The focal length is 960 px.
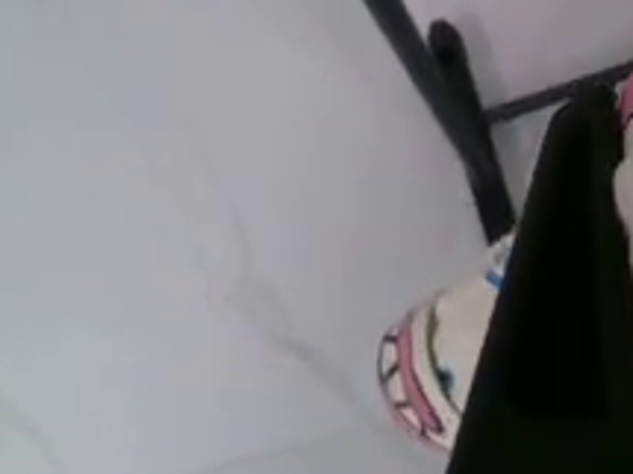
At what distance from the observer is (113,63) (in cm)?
124.6

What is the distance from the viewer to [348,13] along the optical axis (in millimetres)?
1168

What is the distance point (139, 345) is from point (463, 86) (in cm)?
45.6

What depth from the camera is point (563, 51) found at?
3.502 feet

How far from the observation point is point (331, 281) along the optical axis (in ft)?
3.553

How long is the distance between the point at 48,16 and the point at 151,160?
260mm

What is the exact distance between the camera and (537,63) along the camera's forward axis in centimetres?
107.5

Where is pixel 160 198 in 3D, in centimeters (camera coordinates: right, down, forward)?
(-17.0, -4.7, 117.4)

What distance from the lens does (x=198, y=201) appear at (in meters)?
1.158

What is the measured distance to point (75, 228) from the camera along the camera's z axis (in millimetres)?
1196

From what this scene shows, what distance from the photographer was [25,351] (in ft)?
3.844

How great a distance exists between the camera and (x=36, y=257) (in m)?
1.199

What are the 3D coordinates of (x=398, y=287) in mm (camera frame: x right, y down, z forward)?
(93, 54, 1054)

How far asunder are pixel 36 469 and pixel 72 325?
0.153 metres

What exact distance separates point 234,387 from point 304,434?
9.5 cm

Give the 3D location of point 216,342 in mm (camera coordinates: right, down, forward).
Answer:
(-100, 113, 1106)

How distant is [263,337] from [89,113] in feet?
1.197
